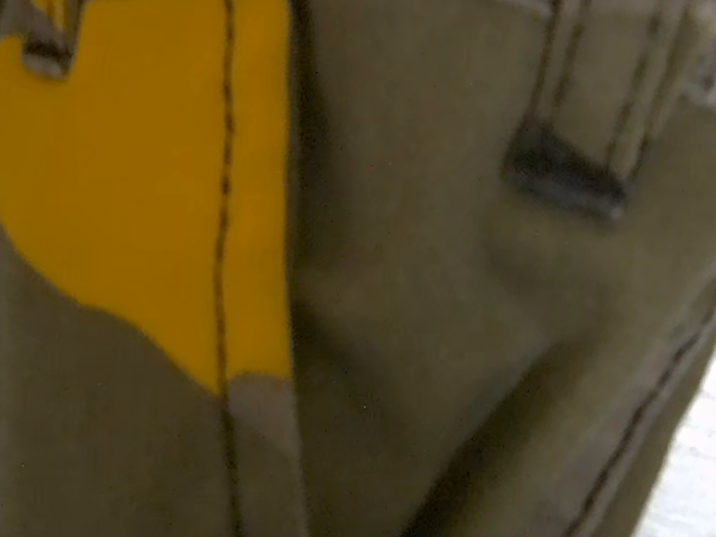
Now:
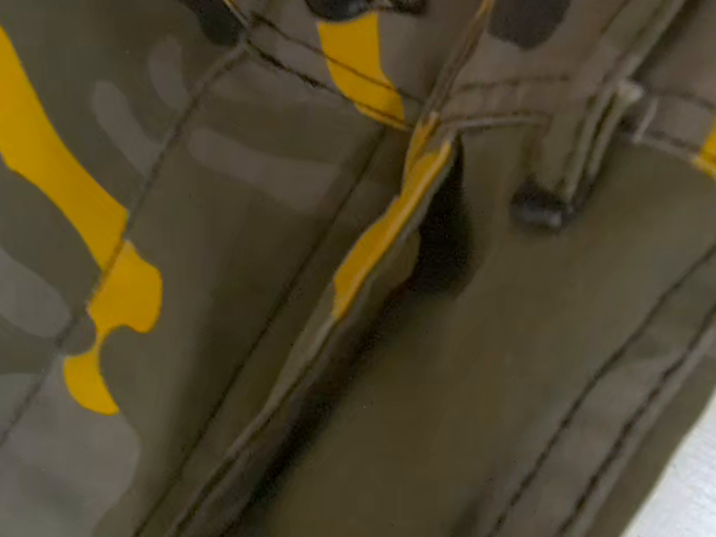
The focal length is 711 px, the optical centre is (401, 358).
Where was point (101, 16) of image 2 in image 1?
out of view
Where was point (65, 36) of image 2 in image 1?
out of view
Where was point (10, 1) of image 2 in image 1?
out of view
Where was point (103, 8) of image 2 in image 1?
out of view
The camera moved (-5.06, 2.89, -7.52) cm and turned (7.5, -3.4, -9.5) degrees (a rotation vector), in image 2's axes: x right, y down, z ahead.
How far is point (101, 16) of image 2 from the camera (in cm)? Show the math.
In image 1: out of view, so can't triangulate
Depth by eye ≈ 17.3 cm
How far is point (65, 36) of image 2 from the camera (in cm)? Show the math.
In image 1: out of view, so can't triangulate
Depth by eye ≈ 17.4 cm
